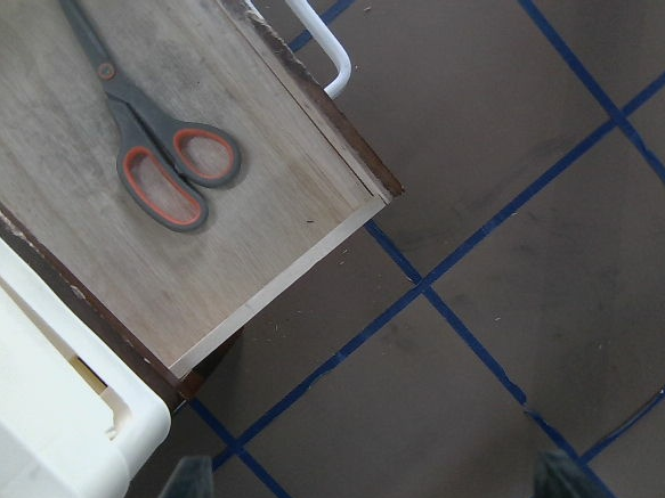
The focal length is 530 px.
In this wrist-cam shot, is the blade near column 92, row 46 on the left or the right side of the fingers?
Left, no doubt.

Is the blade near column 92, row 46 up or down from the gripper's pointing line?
Shift up.

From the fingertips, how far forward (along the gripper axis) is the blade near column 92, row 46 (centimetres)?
Looks like 22.6cm.

